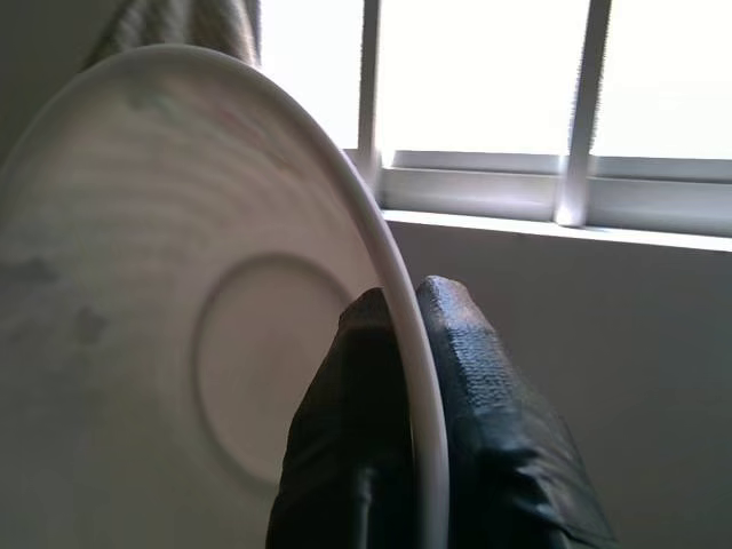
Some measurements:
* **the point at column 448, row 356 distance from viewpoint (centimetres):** 6.5
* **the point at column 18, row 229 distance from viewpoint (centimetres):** 12.3
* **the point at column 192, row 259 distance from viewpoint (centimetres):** 14.0
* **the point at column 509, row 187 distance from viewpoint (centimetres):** 40.1
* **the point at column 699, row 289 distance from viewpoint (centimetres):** 28.0
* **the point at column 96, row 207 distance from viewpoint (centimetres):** 12.8
